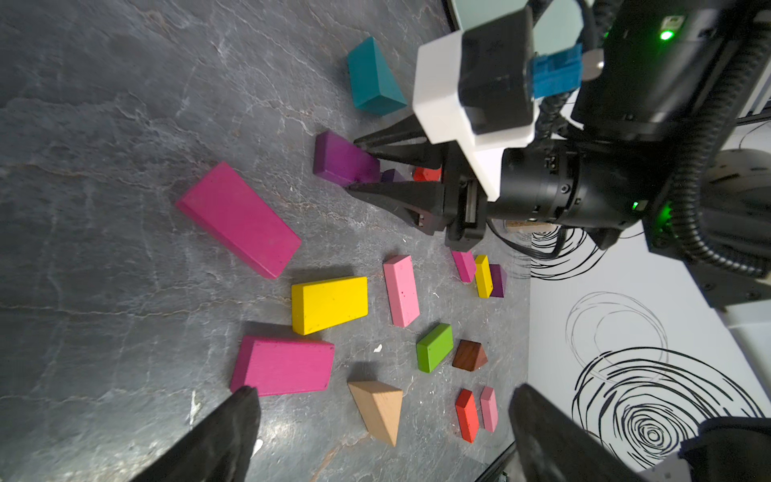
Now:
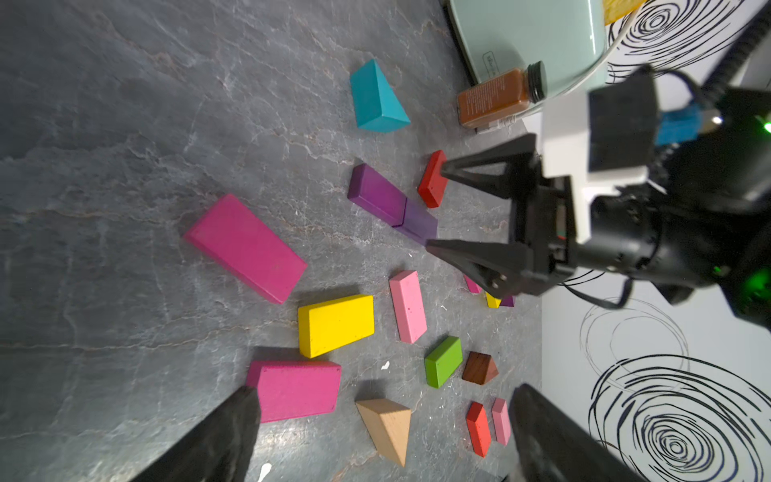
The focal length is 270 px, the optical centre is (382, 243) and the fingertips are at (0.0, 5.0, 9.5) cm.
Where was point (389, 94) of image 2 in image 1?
[387, 76]
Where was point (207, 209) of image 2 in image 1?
[200, 177]
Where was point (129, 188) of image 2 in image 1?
[118, 149]
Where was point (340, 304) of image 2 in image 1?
[334, 283]
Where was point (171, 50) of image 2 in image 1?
[163, 9]
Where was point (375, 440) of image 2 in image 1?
[366, 421]
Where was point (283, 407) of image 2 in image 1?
[276, 382]
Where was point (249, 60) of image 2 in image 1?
[245, 28]
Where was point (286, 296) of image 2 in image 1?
[280, 271]
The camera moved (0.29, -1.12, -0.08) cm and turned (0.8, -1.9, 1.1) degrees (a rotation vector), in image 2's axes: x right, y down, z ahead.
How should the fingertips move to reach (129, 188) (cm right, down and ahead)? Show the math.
In image 1: (118, 149)
Lens distortion: small
With the camera's turn undone = (118, 149) rotated by (-0.8, 1.9, -1.1) degrees = (134, 161)
Parallax in y = 161 - 188 = -27 px
Pixels from centre = 161 - 243 = -82 px
Depth = (focal length * move down - pixels from centre * move ahead) / parallax = (270 * (-1.12) - (-82) * (-0.08)) / (-27) = (-302.4 - 6.56) / (-27) = -308.96 / (-27) = 11.4 cm
Right of the camera = (x - centre x) * depth / focal length = (129 - 382) * 11.4 / 270 = -10.7 cm
Down from the camera = (y - centre y) * depth / focal length = (188 - 243) * 11.4 / 270 = -2.3 cm
From the fingertips = (right, down, depth) - fingertips = (-10.7, -2.3, 11.4) - (0.0, 5.0, 9.5) = (-10.7, -7.3, 1.9) cm
Would the fingertips close on that exact spot? no
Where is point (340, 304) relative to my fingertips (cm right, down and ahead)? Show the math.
In image 1: (334, 283)
Lens distortion: small, but non-square pixels can throw off triangulation
Depth: about 19.4 cm
Right of the camera: about -3.0 cm
Down from the camera: about 4.1 cm
From the fingertips = (right, down, depth) - fingertips = (-3.0, 4.1, 19.4) - (0.0, 5.0, 9.5) = (-3.0, -0.9, 9.9) cm
Would the fingertips close on that exact spot? no
